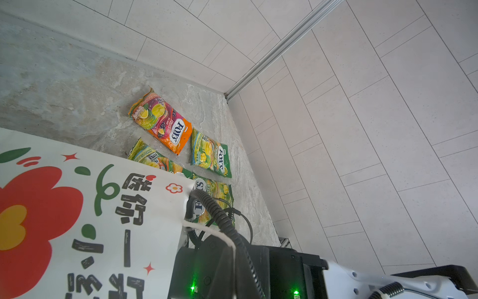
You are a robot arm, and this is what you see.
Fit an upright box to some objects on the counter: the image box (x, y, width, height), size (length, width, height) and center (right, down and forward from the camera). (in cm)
1. orange candy bag: [128, 88, 64, 67]; [16.5, 11.0, 2.9]; [-21.8, -7.3, 48.3] cm

